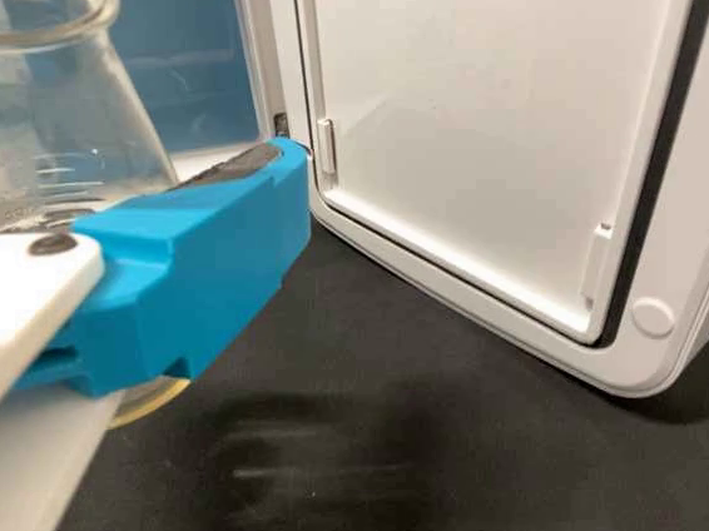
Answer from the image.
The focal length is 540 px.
Let me know the depth of the spot at pixel [426, 60]. Answer in m. Just the number.
0.255

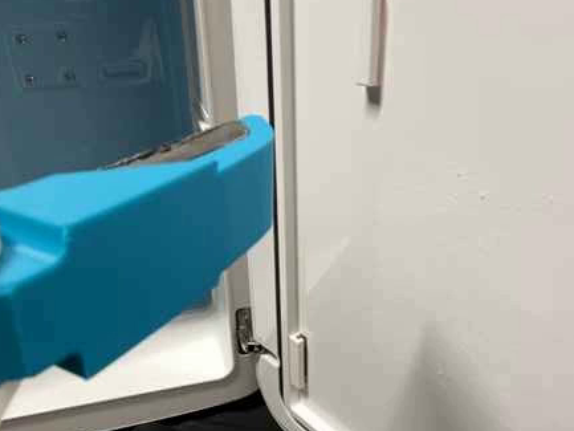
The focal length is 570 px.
Let me know the depth of the spot at pixel [345, 345]. Answer in m. Just the number.
0.284

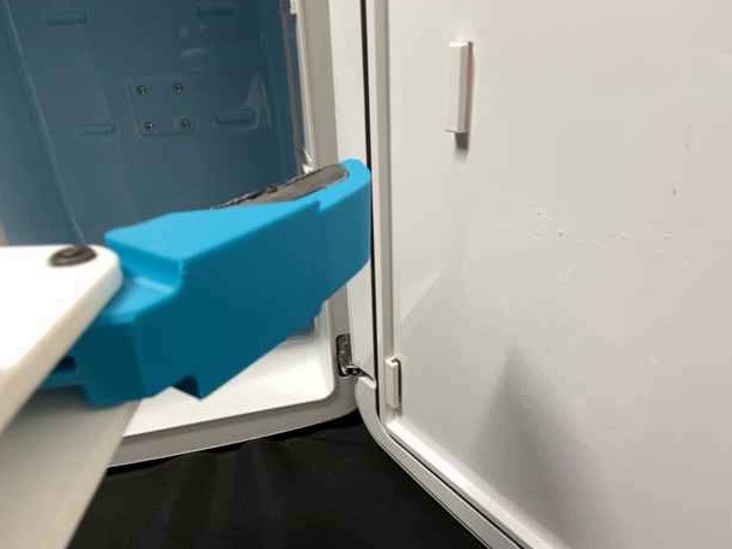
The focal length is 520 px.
Let me know the depth of the spot at pixel [414, 165]. Answer in m. Just the number.
0.250

